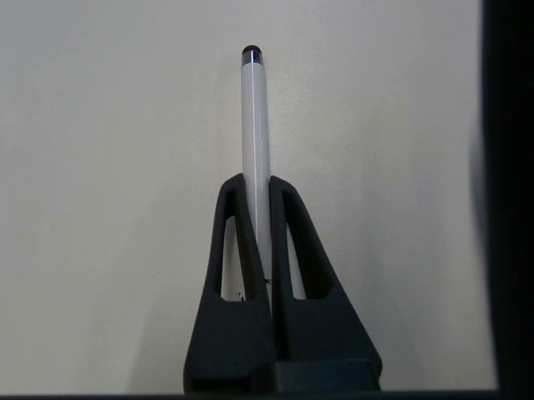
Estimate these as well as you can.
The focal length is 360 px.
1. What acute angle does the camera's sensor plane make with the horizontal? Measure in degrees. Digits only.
19
